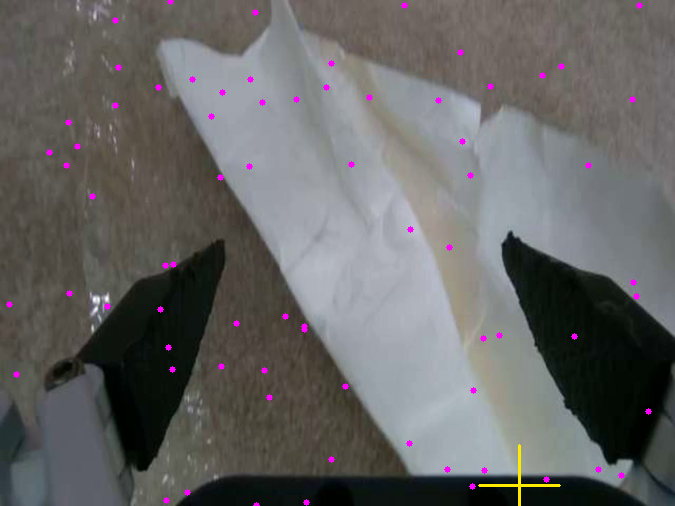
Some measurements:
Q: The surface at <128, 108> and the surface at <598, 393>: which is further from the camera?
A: surface at <128, 108>
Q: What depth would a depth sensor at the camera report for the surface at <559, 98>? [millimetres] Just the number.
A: 234
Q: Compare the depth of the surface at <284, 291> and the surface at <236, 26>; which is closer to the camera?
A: surface at <284, 291>
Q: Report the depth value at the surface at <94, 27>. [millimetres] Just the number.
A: 197
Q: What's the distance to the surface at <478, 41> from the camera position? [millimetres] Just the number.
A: 244
